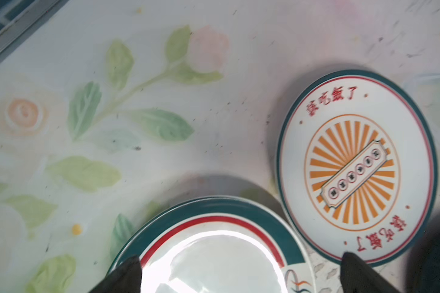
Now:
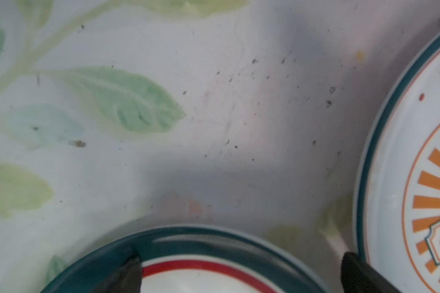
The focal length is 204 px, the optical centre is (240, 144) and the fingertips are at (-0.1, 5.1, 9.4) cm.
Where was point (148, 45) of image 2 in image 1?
[175, 97]
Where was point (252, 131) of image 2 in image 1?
[229, 138]
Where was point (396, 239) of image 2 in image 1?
[304, 196]
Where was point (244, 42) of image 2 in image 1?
[223, 95]
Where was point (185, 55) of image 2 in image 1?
[194, 101]
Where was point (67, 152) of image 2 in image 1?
[131, 153]
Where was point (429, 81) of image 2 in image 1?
[302, 115]
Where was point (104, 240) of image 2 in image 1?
[152, 204]
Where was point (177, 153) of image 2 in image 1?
[190, 151]
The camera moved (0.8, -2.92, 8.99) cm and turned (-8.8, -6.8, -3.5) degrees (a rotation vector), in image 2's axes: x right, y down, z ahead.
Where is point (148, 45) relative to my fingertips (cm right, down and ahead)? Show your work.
Match in image 1: (175, 97)
Lens distortion: small
Without the rotation = (175, 97) rotated by (8.8, 6.8, 3.5) degrees = (202, 61)
Disparity in x = 202 - 148 = 54 px
Pixels from centre = 202 - 240 = -38 px
Depth = (focal length * move right - pixels from centre * move ahead) / disparity = (204 * 0.8 - (-38) * 8.99) / 54 = (163.2 - (-341.62)) / 54 = 504.82 / 54 = 9.3 cm
Right of the camera ~ -4.2 cm
Down from the camera ~ -4.3 cm
Offset = (right, down, depth) - fingertips = (-4.2, -4.3, 9.3) - (-0.1, 5.1, 9.4) = (-4.1, -9.4, -0.1) cm
Between the fingers? no
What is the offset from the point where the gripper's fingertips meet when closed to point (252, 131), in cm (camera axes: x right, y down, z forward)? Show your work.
Match in image 1: (229, 138)
Lens distortion: small
Without the rotation = (229, 138) rotated by (8.8, 6.8, 3.5) degrees = (255, 106)
Disparity in y = 106 - 131 = -25 px
Pixels from centre = 106 - 144 = -38 px
Depth = (focal length * move down - pixels from centre * move ahead) / disparity = (204 * (-2.92) - (-38) * 8.99) / (-25) = (-595.68 - (-341.62)) / (-25) = -254.06 / (-25) = 10.2 cm
Right of the camera = (x - centre x) * depth / focal length = (252 - 240) * 10.2 / 204 = 0.6 cm
Down from the camera = (y - centre y) * depth / focal length = (131 - 144) * 10.2 / 204 = -0.7 cm
Offset = (right, down, depth) - fingertips = (0.6, -0.7, 10.2) - (-0.1, 5.1, 9.4) = (0.7, -5.8, 0.8) cm
Between the fingers? no
